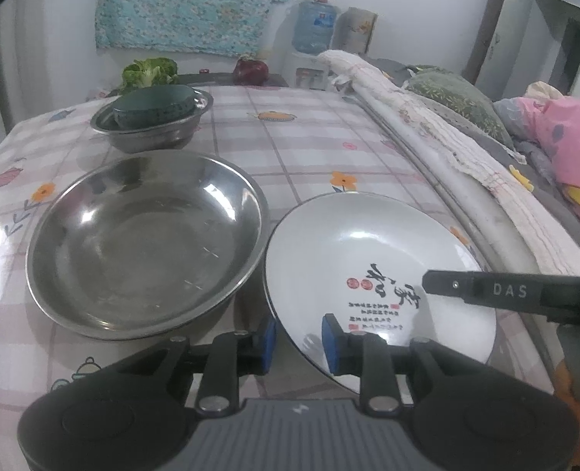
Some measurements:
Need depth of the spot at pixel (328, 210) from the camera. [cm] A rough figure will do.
22
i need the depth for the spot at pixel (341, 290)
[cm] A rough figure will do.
19
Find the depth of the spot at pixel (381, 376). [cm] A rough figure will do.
7
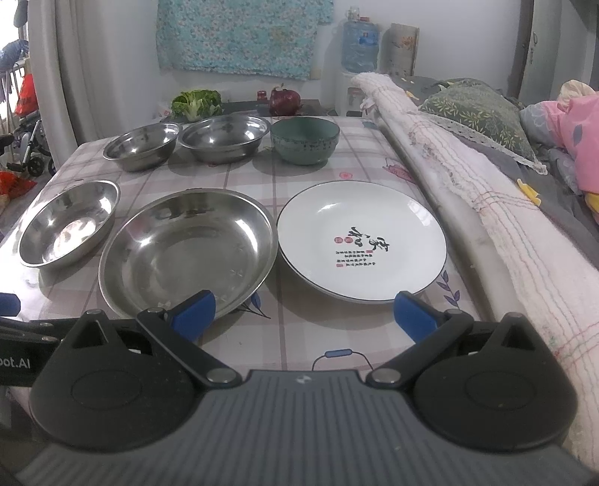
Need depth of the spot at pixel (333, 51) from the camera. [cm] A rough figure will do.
183
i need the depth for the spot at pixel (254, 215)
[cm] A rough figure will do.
31
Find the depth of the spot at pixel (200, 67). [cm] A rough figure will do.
182
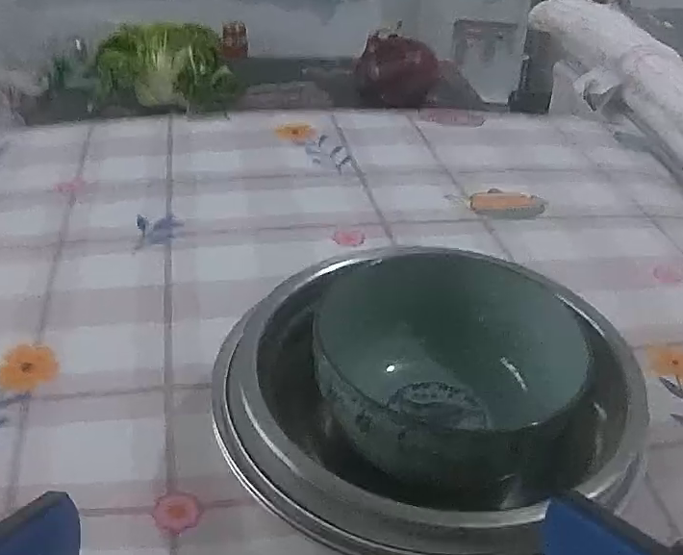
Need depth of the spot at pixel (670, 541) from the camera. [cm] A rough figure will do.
28
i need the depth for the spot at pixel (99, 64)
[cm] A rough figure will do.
76
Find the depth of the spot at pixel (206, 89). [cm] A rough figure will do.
78
